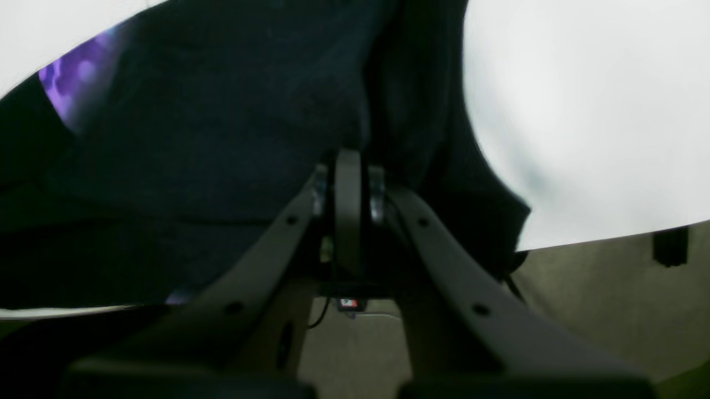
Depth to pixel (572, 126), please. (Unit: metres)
0.170
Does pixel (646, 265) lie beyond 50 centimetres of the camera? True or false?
true
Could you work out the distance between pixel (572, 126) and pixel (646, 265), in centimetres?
101.1
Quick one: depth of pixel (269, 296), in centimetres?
6.1
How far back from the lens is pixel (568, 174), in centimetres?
17.7
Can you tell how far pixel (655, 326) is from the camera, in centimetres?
89.8
